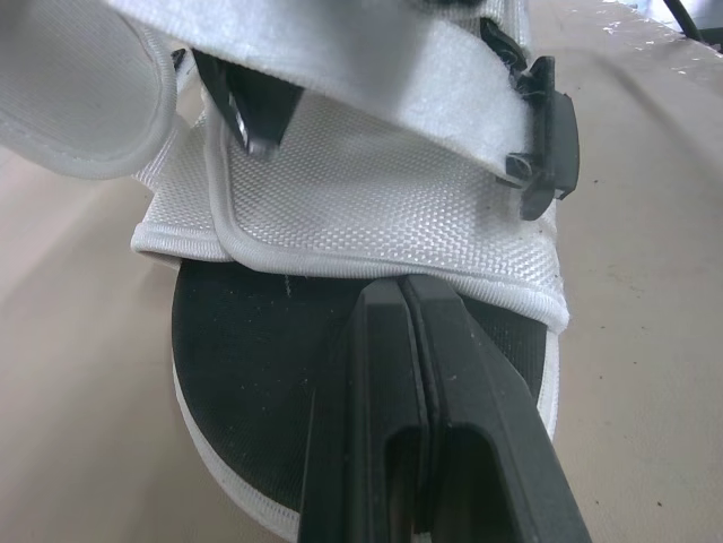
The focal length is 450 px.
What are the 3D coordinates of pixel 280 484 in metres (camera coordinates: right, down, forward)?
(-0.016, 0.042, 0.086)

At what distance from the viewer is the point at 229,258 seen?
10.9 cm

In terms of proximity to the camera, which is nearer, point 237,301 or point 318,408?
point 318,408

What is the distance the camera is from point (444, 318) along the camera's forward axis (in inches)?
2.80

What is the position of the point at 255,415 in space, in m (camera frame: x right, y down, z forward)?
(-0.023, 0.031, 0.095)

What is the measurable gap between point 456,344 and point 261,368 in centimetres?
4.9

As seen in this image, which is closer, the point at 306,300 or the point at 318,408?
the point at 318,408

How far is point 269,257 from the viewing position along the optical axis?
0.103 metres

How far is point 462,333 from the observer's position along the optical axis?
69mm

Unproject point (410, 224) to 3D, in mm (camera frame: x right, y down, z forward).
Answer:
(11, -11, 100)

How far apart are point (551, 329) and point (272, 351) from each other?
63 millimetres

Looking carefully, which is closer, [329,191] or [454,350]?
[454,350]

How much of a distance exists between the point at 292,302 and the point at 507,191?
2.23 inches

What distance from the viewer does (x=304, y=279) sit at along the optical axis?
0.105 m

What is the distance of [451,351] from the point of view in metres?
0.065

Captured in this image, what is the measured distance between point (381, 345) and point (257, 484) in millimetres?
46

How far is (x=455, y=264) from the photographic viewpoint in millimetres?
93

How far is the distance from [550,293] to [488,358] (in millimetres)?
37

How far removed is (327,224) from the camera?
0.340ft

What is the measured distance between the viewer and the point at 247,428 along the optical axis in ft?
0.310
